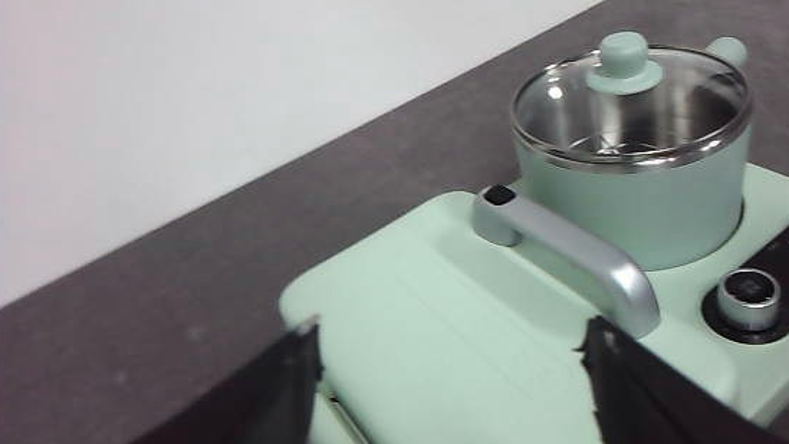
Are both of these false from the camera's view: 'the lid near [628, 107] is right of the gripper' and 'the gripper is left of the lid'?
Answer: No
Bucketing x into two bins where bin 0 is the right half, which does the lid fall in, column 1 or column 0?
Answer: Column 0
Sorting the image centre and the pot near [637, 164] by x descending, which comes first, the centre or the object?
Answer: The object
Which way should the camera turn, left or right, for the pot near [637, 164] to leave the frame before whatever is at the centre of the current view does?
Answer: Left
